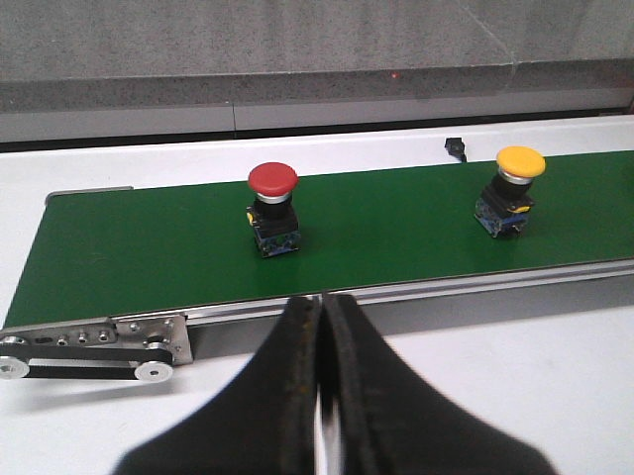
A vertical line sweeps across the photo from left to right. Which does it reach last, the yellow button at column 525, row 162 or the red button at column 271, row 178?
The yellow button
Suppose a calibration error shifted a marker from the yellow button at column 525, row 162 to the red button at column 271, row 178. In which direction is the shift, left or right?
Left
